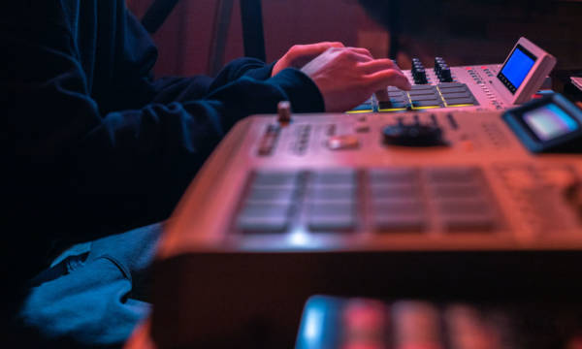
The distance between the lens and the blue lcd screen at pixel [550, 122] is 500mm.
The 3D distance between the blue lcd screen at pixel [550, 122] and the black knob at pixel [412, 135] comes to 114mm.
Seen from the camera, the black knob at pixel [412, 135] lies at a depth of 485mm.
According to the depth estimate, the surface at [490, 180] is 435mm from the camera.
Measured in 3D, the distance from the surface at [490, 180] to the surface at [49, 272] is 445mm.
